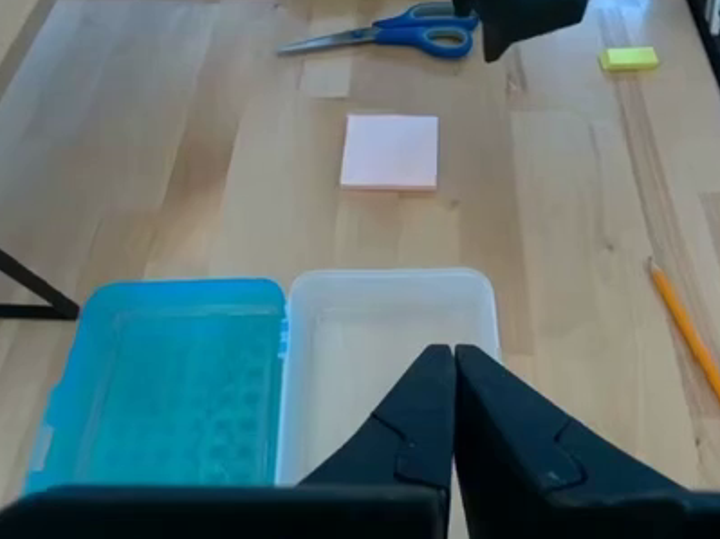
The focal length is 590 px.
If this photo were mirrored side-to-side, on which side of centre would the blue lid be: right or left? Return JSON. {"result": "right"}
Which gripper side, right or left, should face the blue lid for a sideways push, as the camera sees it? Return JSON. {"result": "left"}
